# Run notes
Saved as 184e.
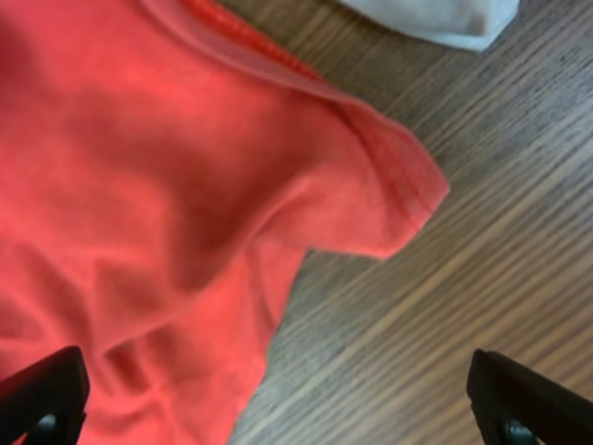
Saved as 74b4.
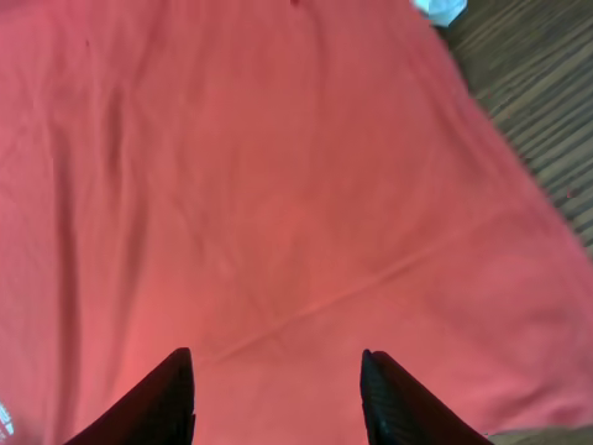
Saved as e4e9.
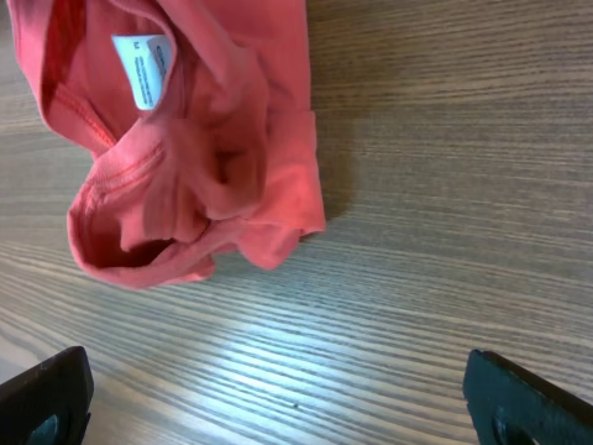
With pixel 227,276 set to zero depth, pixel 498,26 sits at -3.9 in.
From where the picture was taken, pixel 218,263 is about 11.9 in away.
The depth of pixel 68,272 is 15.4 in.
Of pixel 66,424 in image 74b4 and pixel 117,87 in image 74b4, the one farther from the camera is pixel 66,424 in image 74b4.
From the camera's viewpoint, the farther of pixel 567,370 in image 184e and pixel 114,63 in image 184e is pixel 567,370 in image 184e.
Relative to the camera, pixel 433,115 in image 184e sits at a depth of 5.0 in.
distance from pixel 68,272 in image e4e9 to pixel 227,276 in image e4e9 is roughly 7.9 in
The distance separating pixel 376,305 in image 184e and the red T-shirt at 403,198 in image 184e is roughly 1.7 in.
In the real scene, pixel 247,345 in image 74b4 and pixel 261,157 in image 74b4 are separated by 4.9 in, point to point.
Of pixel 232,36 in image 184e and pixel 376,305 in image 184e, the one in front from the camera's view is pixel 232,36 in image 184e.
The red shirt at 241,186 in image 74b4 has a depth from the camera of 9.6 in.
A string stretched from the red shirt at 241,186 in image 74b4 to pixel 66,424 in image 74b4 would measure 11.2 in.
